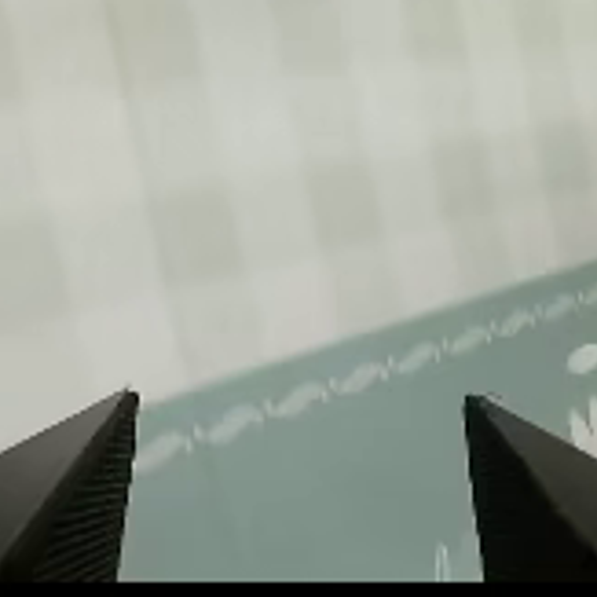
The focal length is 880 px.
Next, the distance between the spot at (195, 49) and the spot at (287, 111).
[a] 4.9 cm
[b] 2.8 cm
a
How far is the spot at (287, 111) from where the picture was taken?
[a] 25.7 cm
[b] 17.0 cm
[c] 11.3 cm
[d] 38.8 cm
d
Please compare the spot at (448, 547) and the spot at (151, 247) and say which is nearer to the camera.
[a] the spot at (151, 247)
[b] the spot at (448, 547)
a
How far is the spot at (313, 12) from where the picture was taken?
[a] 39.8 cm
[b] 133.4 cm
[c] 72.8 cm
a
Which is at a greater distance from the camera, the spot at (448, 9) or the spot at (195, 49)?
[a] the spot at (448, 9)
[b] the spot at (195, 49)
a
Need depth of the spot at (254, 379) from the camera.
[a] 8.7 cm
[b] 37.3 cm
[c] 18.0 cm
b
